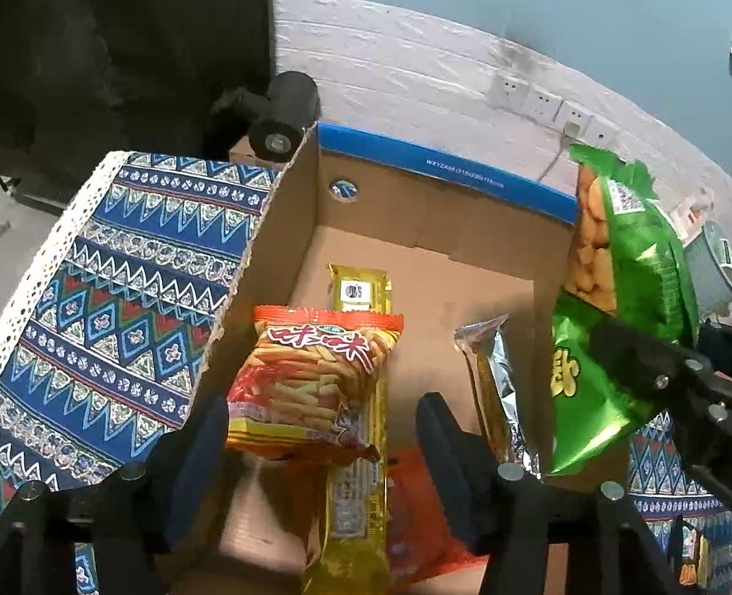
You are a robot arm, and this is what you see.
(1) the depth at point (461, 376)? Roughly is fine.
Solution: 0.29 m.
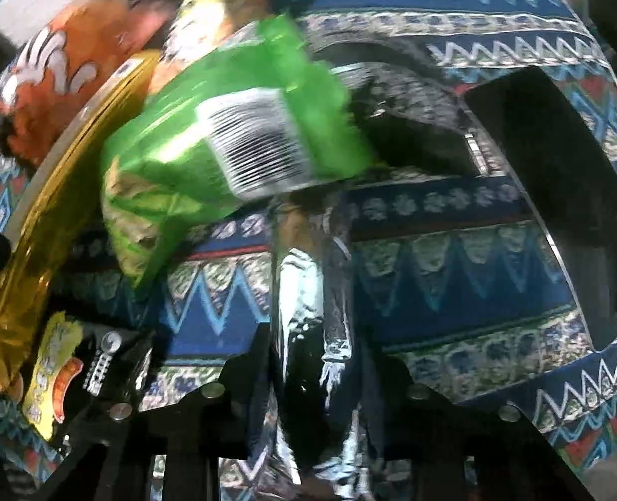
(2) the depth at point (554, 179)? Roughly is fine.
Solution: 0.12 m.
